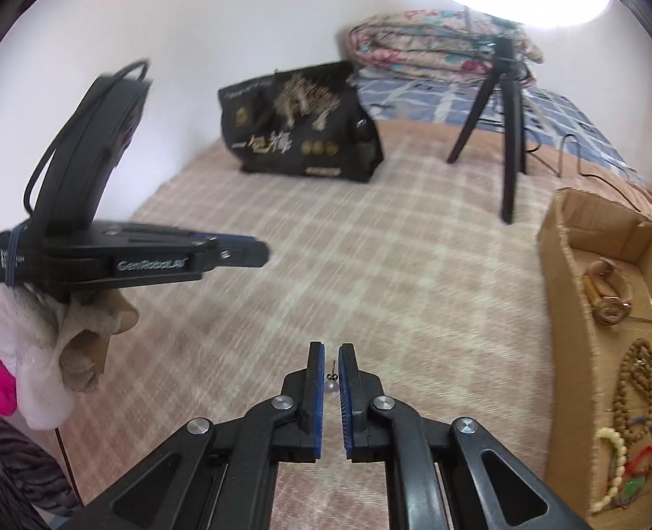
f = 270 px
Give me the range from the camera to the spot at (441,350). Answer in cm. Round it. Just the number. 16
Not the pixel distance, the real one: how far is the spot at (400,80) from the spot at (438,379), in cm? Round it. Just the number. 103
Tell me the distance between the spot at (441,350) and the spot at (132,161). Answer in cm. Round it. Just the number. 58
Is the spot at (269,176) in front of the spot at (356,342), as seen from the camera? No
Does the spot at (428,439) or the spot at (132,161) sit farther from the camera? spot at (132,161)
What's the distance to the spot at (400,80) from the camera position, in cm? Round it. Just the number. 81
